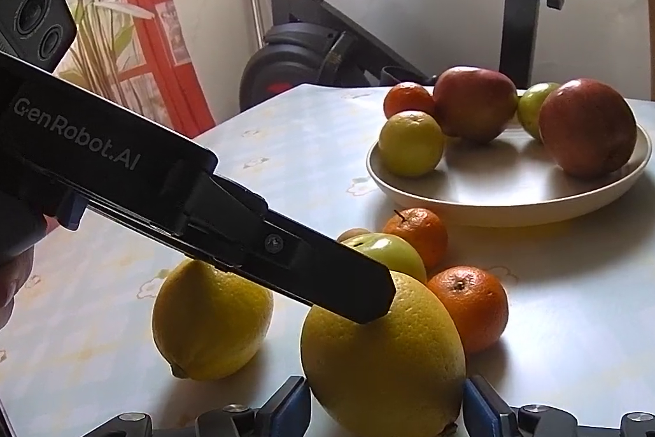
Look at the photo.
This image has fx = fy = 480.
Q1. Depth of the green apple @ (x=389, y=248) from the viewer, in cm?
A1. Roughly 20.4 centimeters from the viewpoint.

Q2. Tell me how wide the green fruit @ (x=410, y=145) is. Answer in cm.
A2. Looks like 4.6 centimeters.

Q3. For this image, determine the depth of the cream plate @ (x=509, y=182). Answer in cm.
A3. 30.9 centimeters or so.

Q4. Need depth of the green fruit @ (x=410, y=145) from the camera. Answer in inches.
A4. Roughly 12.5 inches from the viewpoint.

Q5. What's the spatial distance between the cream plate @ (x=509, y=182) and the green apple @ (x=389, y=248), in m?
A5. About 0.143 meters.

